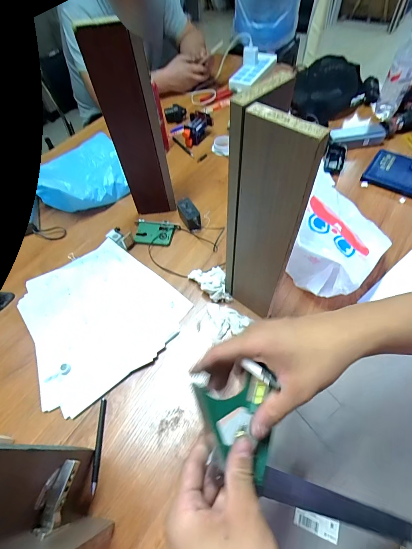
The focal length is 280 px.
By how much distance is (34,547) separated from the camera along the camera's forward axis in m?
0.289

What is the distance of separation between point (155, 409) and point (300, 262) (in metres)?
0.417

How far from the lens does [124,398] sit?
506 millimetres

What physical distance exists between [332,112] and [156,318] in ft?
2.943

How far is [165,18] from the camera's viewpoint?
3.653ft

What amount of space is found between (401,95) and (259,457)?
1.093 meters

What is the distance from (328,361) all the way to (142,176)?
58.4 centimetres

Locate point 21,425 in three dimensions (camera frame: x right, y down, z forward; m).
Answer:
(-0.325, 0.267, 0.495)

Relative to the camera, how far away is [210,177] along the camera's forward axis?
82.2 centimetres

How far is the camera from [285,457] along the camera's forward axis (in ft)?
1.428

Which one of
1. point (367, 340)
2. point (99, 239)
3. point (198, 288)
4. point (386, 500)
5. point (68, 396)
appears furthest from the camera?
point (99, 239)

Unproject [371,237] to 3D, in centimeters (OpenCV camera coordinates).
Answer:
(33.2, -7.5, 56.2)

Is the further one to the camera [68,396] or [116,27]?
[68,396]

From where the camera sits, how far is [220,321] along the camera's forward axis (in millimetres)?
564

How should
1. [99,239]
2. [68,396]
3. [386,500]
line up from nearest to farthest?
[386,500] < [68,396] < [99,239]

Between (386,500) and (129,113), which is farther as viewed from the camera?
(129,113)

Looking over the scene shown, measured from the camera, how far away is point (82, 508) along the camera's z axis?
0.426 m

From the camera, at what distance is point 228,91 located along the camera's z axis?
1.027m

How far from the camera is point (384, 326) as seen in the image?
23.7 centimetres

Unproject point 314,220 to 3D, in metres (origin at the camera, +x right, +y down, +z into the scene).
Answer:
(0.205, -0.102, 0.529)

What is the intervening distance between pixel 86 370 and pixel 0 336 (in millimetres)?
219

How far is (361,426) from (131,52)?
0.711m
